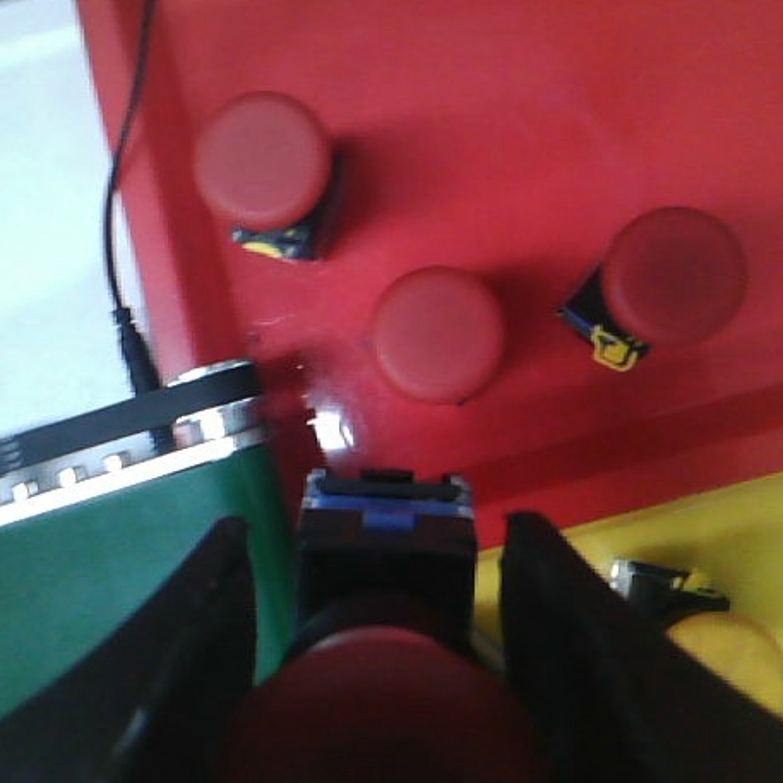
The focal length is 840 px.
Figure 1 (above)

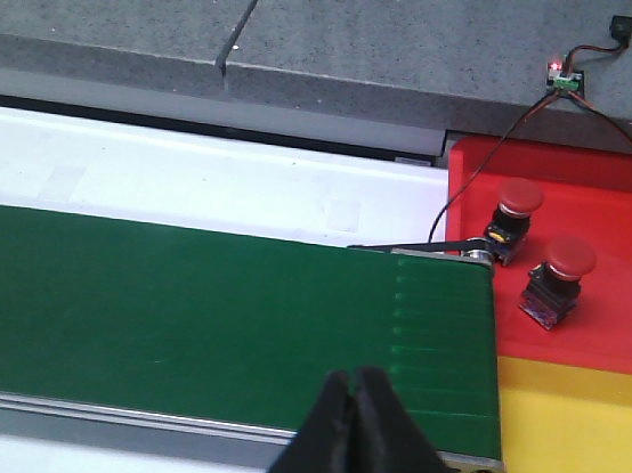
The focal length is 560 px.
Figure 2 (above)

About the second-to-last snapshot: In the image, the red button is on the left.
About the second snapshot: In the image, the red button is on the right.
